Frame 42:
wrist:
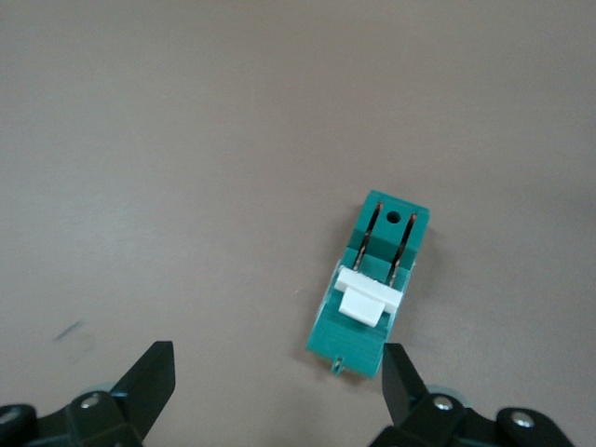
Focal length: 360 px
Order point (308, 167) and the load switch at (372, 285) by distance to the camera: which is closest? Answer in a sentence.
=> Between point (308, 167) and the load switch at (372, 285), the lens is nearest to the load switch at (372, 285).
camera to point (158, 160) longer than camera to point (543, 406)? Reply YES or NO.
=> YES
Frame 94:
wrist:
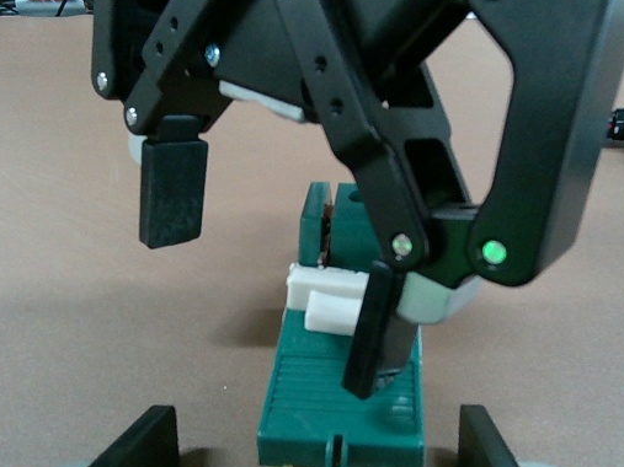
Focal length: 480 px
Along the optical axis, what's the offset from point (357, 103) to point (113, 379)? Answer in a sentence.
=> The range offset of point (113, 379) beyond point (357, 103) is 7.8 cm.
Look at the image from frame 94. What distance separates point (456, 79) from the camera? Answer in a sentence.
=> The distance from the camera to point (456, 79) is 43.5 cm.
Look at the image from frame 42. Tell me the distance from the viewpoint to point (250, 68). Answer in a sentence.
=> The distance between the lens and point (250, 68) is 35.4 cm.
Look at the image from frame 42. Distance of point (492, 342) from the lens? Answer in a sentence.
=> The estimated depth of point (492, 342) from the camera is 23.4 cm.
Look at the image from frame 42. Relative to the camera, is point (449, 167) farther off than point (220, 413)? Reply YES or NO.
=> YES
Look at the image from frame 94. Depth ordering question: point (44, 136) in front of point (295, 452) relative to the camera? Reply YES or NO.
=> NO
